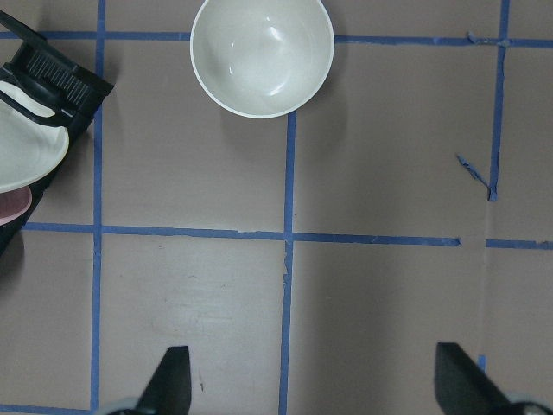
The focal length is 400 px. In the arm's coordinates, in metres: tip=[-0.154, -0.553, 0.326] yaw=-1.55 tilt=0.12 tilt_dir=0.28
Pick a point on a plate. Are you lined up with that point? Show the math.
Plate: pixel (33, 147)
Where the gripper would land: (300, 257)
Error right in the picture: about -0.304 m
Error up in the picture: about 0.136 m
Picture right, in the arm's axes = (cos(yaw), sin(yaw)) = (cos(-1.55), sin(-1.55)) = (0.021, -1.000)
Picture up, in the arm's axes = (-sin(yaw), cos(yaw)) = (1.000, 0.021)
Move = error right * picture right + error up * picture up = -0.304 * (0.021, -1.000) + 0.136 * (1.000, 0.021) = (0.130, 0.307) m
Target = tip + move = (-0.154, -0.553) + (0.130, 0.307) = (-0.024, -0.246) m
Length of the move = sqrt(0.130^2 + 0.307^2) = 0.333 m
Lined up (within 0.02 m)? 0.333 >= 0.02, so no
